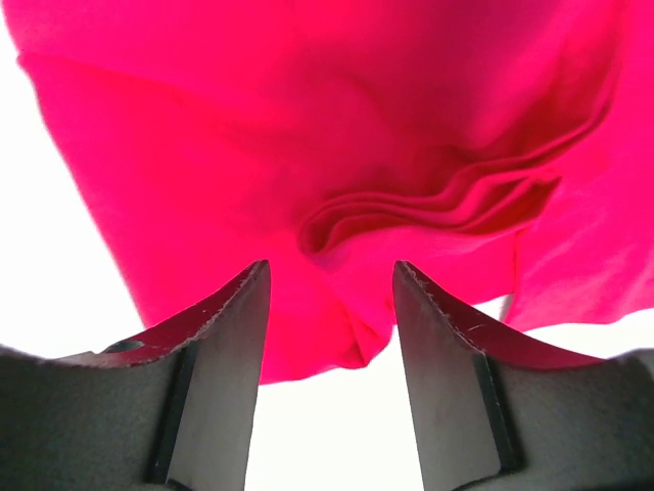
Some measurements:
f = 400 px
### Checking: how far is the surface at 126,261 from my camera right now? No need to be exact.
It's roughly 18 cm from the lens.

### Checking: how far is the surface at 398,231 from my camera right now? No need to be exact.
It's roughly 18 cm from the lens.

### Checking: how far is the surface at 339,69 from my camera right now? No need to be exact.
It's roughly 16 cm from the lens.

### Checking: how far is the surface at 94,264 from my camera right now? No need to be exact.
It's roughly 19 cm from the lens.

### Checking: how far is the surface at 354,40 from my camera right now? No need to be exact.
It's roughly 15 cm from the lens.

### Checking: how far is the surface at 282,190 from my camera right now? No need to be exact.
It's roughly 18 cm from the lens.

